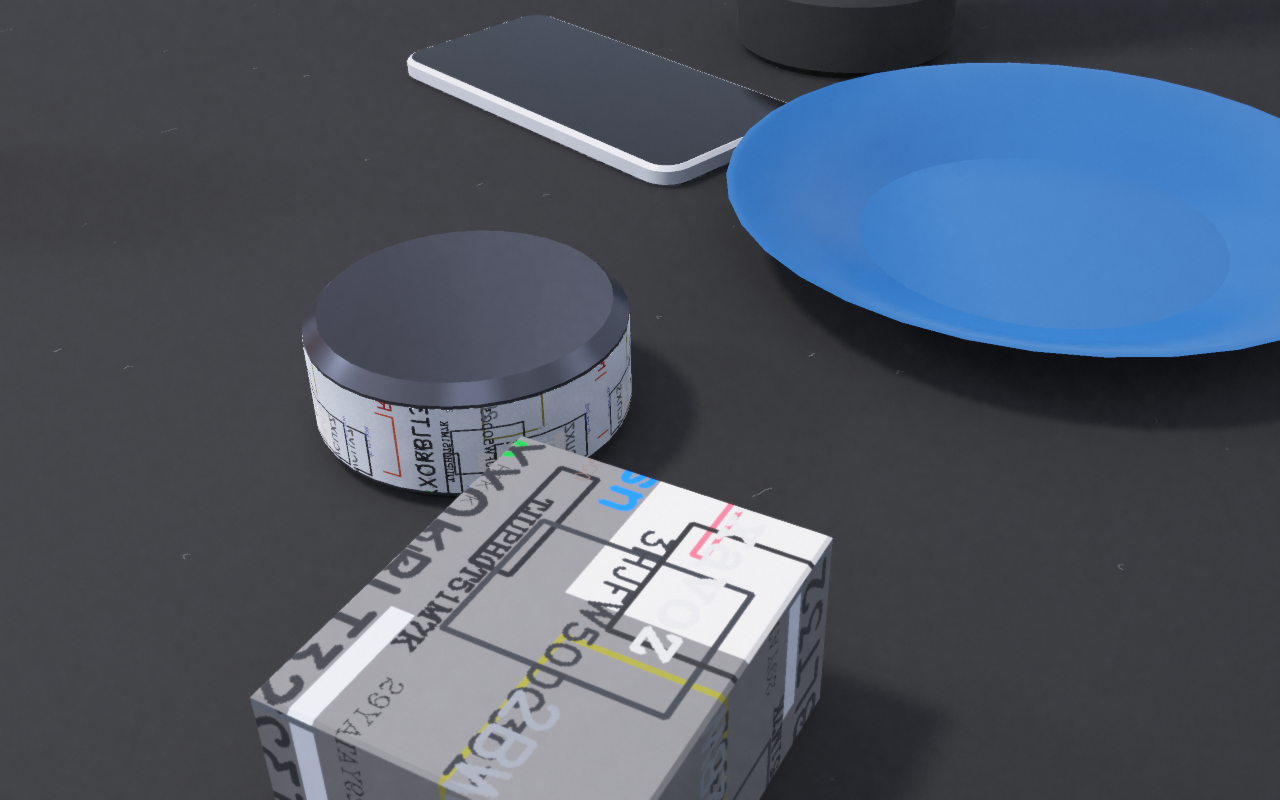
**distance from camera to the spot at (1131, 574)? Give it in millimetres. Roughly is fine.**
324

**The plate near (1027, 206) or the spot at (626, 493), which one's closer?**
spot at (626, 493)

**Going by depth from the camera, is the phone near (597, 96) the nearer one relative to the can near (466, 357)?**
No

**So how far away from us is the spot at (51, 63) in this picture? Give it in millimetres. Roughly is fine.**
602

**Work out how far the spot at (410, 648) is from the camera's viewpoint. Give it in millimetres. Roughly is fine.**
245

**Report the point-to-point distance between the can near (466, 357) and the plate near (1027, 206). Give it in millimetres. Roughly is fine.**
222

